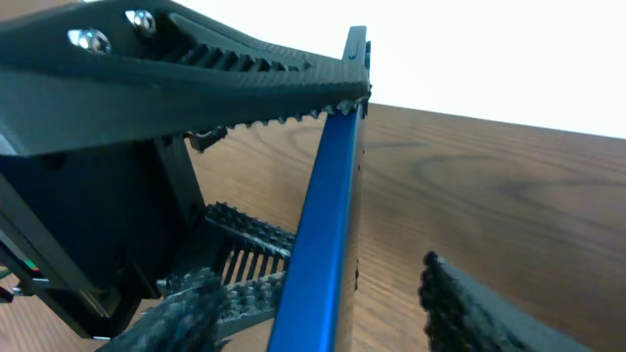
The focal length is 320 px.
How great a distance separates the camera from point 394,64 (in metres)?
0.423

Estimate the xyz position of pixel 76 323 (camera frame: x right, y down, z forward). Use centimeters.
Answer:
(-7.7, 4.9, 10.4)

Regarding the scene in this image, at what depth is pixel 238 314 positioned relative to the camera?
11.6 centimetres

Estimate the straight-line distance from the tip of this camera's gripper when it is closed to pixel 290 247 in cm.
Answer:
4.3

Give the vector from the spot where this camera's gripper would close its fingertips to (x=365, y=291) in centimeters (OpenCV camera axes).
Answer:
(5.6, 8.4, 22.6)

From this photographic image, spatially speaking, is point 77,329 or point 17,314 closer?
point 77,329

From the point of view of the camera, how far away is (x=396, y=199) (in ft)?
1.241

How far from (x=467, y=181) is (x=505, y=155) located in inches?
2.32

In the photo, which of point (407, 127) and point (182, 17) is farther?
point (407, 127)

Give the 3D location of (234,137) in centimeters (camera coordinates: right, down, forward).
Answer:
(-13.0, -6.3, 54.4)

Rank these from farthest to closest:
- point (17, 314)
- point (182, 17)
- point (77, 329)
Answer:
1. point (17, 314)
2. point (77, 329)
3. point (182, 17)

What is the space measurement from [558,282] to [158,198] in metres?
0.333

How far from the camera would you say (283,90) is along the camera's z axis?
0.216 feet

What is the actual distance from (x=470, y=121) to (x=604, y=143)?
0.139 m

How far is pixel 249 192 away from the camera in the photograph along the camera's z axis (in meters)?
0.453

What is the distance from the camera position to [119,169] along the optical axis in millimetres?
99

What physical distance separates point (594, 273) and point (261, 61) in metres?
0.348

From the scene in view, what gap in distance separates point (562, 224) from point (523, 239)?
0.041 metres

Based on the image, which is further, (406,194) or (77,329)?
(406,194)

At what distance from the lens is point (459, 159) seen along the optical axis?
390 millimetres

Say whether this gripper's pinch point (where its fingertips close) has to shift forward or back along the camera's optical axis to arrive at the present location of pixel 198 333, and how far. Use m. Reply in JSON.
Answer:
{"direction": "back", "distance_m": 0.019}

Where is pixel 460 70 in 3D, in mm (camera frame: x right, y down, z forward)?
(182, -126, 384)

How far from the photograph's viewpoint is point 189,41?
89 millimetres

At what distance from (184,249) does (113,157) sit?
6.0 centimetres

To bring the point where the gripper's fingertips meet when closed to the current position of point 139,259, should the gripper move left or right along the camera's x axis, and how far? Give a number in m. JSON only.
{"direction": "left", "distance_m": 0.060}

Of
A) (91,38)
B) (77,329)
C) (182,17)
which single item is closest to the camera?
(91,38)

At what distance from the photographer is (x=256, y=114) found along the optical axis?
0.220ft
